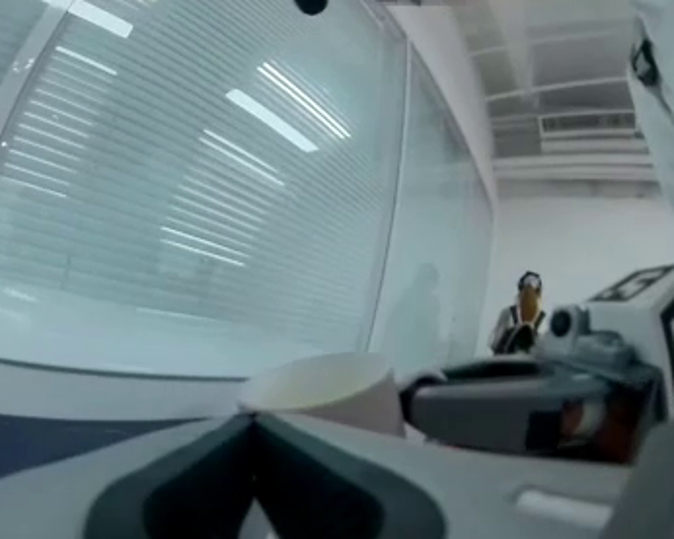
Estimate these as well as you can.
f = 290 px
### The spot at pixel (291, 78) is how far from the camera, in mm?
I'd say 674 millimetres.

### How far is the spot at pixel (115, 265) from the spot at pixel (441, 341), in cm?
It's about 178.2 centimetres.

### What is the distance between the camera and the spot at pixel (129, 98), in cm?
Around 36.9 centimetres.

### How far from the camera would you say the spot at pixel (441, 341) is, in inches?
The depth is 71.0 inches.

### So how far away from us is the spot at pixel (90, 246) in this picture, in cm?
Around 34.5 centimetres.

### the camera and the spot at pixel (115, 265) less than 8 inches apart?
No.

